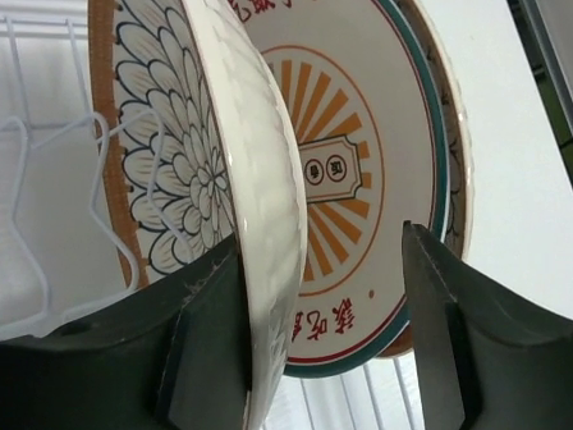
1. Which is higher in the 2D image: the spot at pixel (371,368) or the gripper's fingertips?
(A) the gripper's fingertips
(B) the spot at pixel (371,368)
(A) the gripper's fingertips
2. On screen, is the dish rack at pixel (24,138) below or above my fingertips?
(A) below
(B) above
(B) above
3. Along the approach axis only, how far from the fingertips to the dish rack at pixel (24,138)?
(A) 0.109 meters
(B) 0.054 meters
(A) 0.109 meters
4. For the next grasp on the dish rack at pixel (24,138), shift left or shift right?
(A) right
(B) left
(B) left
